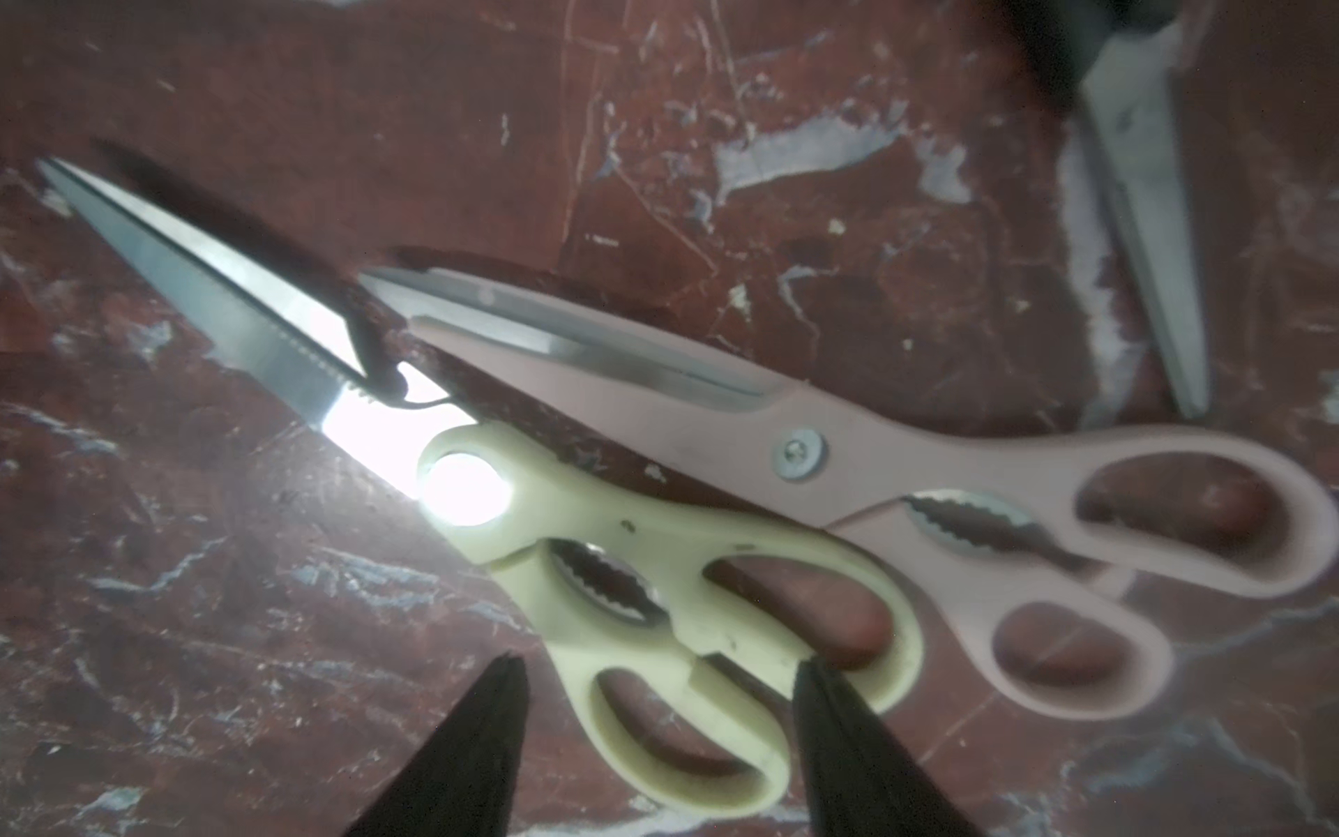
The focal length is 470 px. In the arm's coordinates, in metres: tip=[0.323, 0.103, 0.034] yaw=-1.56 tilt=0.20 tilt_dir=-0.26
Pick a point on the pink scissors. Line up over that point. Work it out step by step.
Pink scissors: pixel (722, 420)
Going straight down, the gripper lands at: (657, 625)
Error right in the image ≈ 0.013 m
Error up in the image ≈ 0.048 m
Image right, in the arm's axes = (cos(yaw), sin(yaw)) = (cos(-1.56), sin(-1.56)) = (0.011, -1.000)
Image up, in the arm's axes = (-sin(yaw), cos(yaw)) = (1.000, 0.011)
Move = error right × image right + error up × image up = 0.013 × (0.011, -1.000) + 0.048 × (1.000, 0.011) = (0.048, -0.012) m
New position = tip + move = (0.323, 0.103) + (0.048, -0.012) = (0.371, 0.091) m
Distance to move = √(0.048² + (-0.012)²) = 0.049 m
Already lined up (within 0.02 m)? 0.049 ≥ 0.02, so no
